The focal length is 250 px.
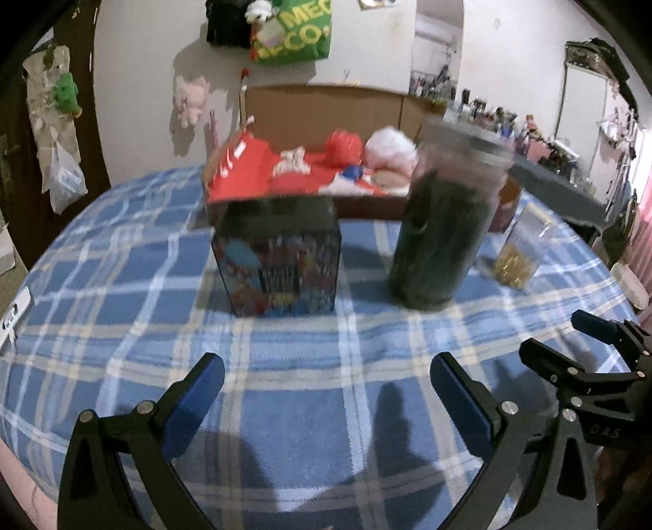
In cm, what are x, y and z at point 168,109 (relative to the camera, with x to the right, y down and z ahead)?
(-81.9, -89.6, 86.5)

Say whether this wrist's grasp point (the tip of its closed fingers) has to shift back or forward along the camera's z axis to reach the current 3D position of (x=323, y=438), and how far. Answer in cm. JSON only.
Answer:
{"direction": "back", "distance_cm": 2.2}

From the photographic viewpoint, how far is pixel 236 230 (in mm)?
120

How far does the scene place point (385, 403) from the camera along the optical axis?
0.405 ft

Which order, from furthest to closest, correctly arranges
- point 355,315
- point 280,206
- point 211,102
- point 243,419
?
1. point 211,102
2. point 355,315
3. point 280,206
4. point 243,419

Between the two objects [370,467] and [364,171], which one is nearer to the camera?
[370,467]

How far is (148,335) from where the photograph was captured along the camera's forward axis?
0.457 ft

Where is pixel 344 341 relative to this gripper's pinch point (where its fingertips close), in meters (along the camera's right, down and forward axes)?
(0.011, 0.001, 0.022)

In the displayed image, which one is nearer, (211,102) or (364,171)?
(364,171)

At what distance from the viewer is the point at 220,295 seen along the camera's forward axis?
17.3 cm

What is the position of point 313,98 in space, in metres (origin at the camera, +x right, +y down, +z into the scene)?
(-0.022, -0.320, 0.348)

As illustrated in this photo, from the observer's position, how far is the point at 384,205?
22.3cm

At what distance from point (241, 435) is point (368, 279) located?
142mm

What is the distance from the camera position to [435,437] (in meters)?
0.108

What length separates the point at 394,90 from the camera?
966mm

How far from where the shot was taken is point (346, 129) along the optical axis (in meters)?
0.394

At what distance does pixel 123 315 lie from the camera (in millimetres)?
150

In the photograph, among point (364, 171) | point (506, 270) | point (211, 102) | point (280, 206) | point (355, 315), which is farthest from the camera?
point (211, 102)

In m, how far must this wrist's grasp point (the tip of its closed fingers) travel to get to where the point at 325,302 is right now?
0.038

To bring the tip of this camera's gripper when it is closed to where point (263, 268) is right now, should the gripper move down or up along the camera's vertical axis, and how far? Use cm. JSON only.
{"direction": "up", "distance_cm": 4.3}

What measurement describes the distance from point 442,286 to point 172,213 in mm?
302

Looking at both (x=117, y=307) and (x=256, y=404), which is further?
(x=117, y=307)

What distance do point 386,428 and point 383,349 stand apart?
0.051 m

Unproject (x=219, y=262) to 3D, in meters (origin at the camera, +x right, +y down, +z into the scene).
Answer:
(-0.058, -0.011, 0.128)

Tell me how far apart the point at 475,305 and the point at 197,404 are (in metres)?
0.201

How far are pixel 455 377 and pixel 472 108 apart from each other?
4.567 ft

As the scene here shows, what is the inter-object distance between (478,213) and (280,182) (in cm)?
20.7
